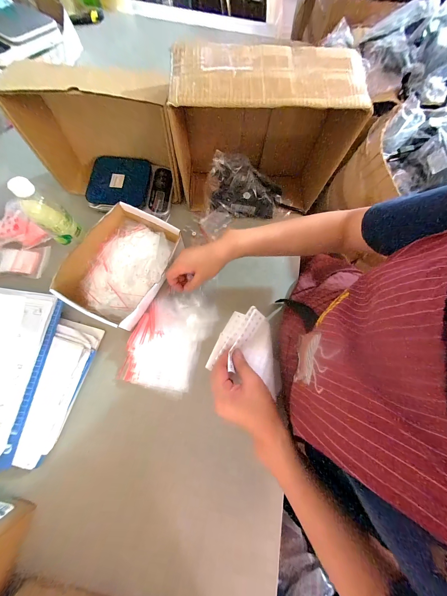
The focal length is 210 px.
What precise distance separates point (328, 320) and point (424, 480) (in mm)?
164

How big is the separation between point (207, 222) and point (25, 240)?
1.363 feet

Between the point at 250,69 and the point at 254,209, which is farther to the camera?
the point at 254,209

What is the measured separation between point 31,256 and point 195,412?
52.4 centimetres

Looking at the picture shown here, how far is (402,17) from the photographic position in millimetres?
585

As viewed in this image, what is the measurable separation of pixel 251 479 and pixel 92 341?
0.44 meters

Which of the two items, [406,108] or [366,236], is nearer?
[366,236]

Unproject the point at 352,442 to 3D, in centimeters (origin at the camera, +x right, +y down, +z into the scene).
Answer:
(11.7, 13.1, 18.9)

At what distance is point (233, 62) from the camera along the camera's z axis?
322 millimetres

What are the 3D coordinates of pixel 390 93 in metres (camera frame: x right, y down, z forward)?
(0.464, -0.568, 0.581)

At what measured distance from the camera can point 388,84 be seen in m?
0.57

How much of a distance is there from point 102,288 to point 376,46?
3.340 feet

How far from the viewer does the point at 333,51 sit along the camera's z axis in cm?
32.9

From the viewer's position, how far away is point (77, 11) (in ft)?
2.54

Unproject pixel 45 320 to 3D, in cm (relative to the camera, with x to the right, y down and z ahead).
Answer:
(-35.8, 4.6, 42.0)

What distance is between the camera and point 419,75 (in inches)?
21.40

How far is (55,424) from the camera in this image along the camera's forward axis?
379mm

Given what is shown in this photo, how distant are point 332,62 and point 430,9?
0.61m

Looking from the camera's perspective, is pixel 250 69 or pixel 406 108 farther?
pixel 406 108

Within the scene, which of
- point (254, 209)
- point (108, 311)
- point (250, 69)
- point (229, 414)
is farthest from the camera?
point (254, 209)

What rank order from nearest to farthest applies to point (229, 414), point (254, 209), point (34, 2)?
point (229, 414) < point (254, 209) < point (34, 2)

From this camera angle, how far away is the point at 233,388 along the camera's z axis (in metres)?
0.30

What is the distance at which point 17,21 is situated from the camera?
0.63 meters
